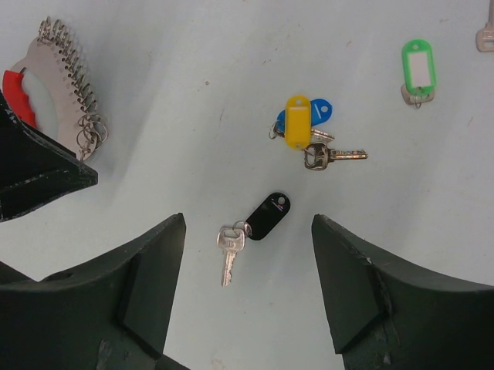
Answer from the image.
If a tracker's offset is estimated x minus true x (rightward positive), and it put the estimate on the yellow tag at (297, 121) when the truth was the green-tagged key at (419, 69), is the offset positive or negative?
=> negative
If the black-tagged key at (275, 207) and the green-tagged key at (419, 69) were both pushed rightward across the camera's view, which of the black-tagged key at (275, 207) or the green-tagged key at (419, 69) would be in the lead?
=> the green-tagged key
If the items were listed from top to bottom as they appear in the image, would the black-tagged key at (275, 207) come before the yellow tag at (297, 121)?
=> no
